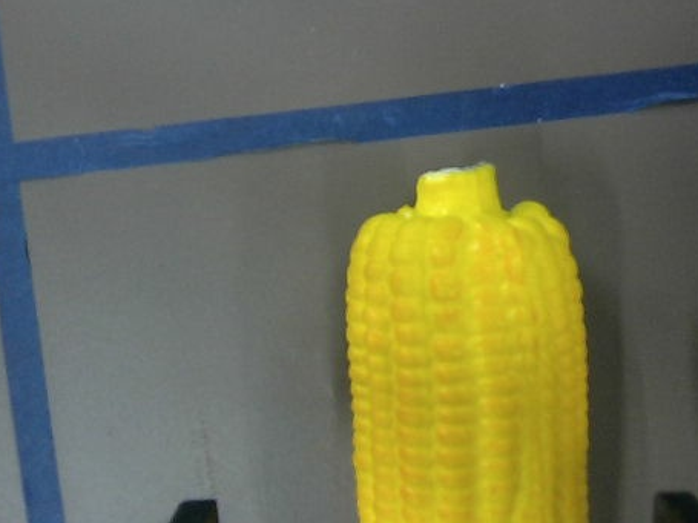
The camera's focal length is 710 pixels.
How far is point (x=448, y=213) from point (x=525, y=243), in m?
0.018
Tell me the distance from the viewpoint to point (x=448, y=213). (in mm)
156
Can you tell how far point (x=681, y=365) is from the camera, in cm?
18.8
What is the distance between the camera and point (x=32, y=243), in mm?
196
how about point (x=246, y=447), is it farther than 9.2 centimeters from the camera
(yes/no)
Yes
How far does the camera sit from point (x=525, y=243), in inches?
6.1
